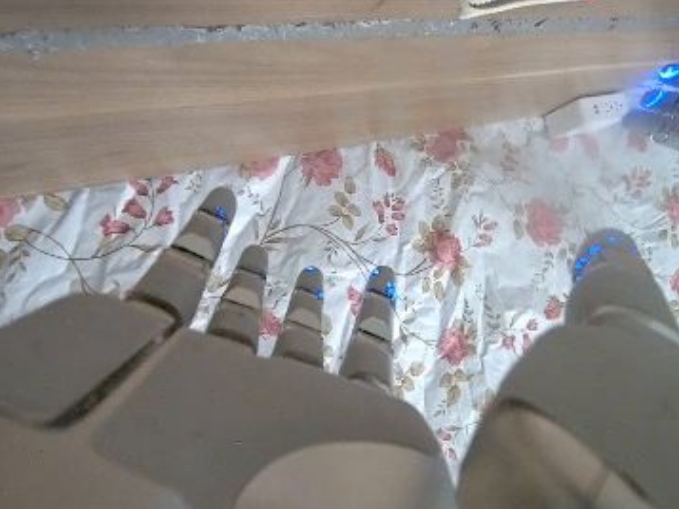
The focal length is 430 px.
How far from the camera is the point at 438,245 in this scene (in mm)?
603

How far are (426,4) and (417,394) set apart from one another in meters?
0.430

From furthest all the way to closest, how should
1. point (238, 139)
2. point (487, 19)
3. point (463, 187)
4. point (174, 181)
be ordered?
point (463, 187) > point (174, 181) > point (238, 139) > point (487, 19)

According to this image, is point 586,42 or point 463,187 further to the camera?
point 463,187

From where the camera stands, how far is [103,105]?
11.97 inches

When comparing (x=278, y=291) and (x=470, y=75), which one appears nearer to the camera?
(x=470, y=75)

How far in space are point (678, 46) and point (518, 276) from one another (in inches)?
14.28

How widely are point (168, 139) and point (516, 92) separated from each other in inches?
17.90

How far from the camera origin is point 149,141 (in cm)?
38.6

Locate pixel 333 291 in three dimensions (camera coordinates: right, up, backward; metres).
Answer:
(-0.007, -0.044, -0.541)

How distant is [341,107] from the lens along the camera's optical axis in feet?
1.447

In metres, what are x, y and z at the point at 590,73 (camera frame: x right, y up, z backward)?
(0.350, 0.234, -0.597)

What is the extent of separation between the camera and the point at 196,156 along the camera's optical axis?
458mm

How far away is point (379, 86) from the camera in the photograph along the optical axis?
421mm

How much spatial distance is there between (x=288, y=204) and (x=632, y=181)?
2.264 feet

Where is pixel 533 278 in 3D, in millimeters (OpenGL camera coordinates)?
(294, -34, -644)

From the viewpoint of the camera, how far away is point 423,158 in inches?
24.89

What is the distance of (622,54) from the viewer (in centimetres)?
55.5

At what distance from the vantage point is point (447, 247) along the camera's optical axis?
0.607 metres

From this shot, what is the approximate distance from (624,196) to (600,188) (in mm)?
59

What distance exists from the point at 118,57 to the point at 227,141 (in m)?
0.184

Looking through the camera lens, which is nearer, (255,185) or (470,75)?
(470,75)

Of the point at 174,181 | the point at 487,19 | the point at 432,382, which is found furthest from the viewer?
the point at 432,382
